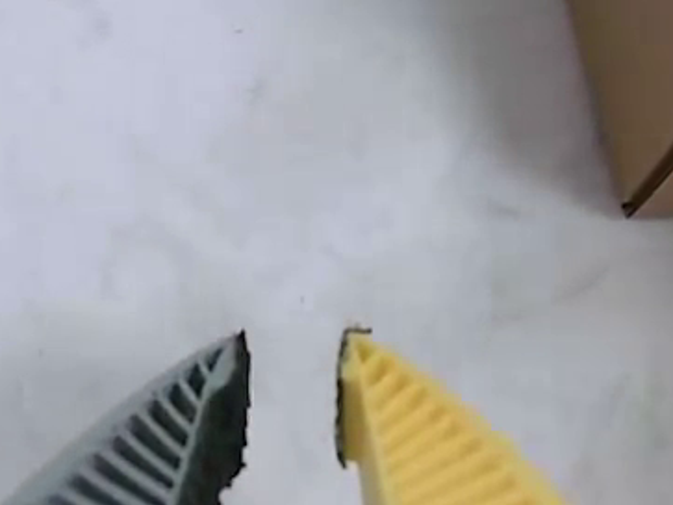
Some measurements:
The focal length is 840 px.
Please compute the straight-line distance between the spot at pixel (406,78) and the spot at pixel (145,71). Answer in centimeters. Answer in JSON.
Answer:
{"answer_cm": 7.0}
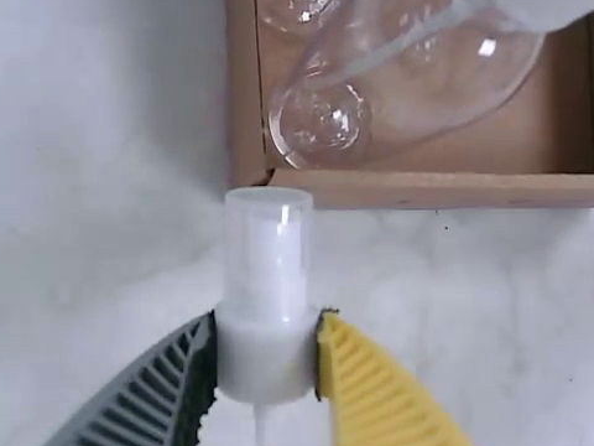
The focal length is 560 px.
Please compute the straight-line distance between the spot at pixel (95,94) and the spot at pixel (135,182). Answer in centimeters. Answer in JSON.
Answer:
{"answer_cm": 3.4}
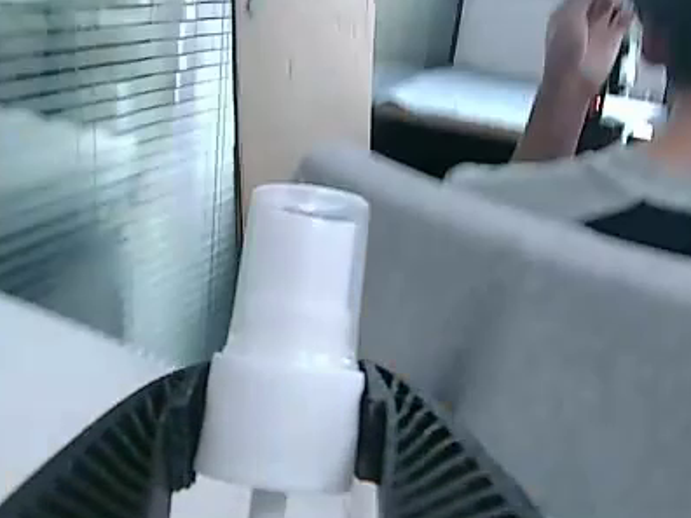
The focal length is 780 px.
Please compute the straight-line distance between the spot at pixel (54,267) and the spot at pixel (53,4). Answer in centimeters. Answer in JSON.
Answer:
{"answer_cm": 31.0}
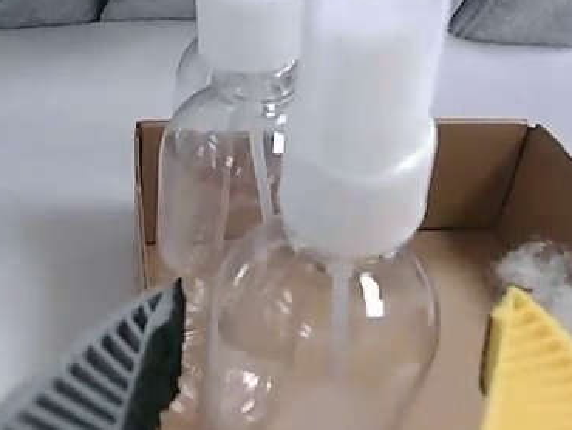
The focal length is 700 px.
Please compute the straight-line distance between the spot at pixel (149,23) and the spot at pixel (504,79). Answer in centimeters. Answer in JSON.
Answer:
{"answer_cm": 23.0}
